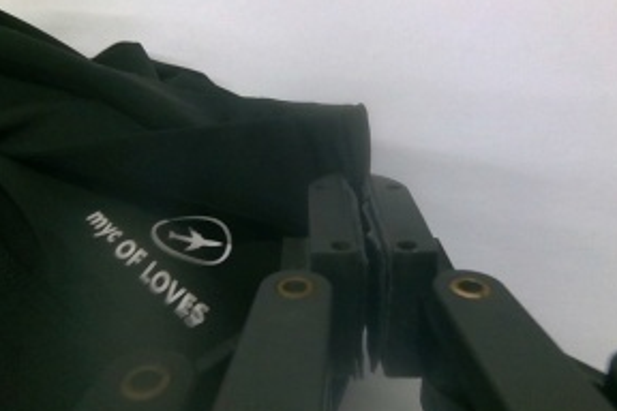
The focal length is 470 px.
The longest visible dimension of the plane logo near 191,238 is 25 millimeters.
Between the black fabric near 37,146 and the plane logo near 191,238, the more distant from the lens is the black fabric.
